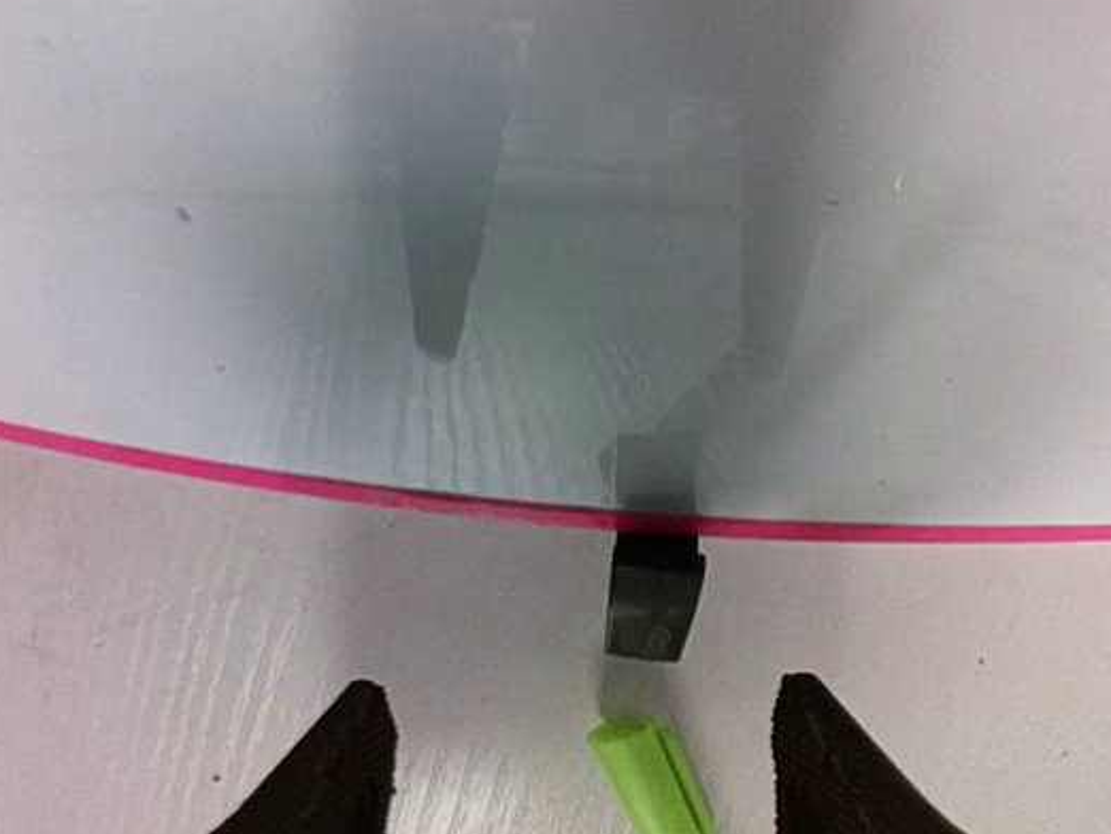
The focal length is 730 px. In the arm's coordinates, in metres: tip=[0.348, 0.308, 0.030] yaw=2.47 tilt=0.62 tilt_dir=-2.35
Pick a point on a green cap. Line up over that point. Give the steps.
Green cap: pixel (648, 784)
Going straight down, the gripper lands at: (583, 649)
Error right in the picture ~ 0.011 m
Error up in the picture ~ -0.026 m
Picture right, in the arm's axes = (cos(yaw), sin(yaw)) = (cos(2.47), sin(2.47)) = (-0.783, 0.622)
Picture up, in the arm's axes = (-sin(yaw), cos(yaw)) = (-0.622, -0.783)
Move = error right * picture right + error up * picture up = 0.011 * (-0.783, 0.622) + (-0.026) * (-0.622, -0.783) = (0.008, 0.027) m
New position = tip + move = (0.348, 0.308) + (0.008, 0.027) = (0.356, 0.335) m
Distance to move = sqrt(0.008**2 + 0.027**2) = 0.028 m
Lined up before moving (within 0.02 m)? 0.028 >= 0.02, so no
